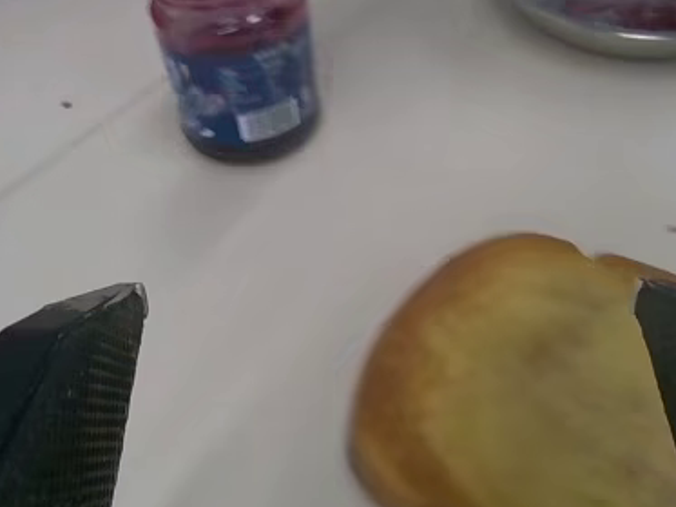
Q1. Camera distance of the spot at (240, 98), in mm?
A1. Roughly 266 mm

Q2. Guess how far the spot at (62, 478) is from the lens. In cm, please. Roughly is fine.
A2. Roughly 7 cm

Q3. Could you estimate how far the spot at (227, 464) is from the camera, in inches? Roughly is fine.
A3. Roughly 8 in

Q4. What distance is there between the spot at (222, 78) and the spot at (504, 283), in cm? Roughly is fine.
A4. Roughly 13 cm

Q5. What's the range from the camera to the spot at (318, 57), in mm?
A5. Roughly 341 mm

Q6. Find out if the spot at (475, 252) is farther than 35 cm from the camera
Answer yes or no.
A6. No

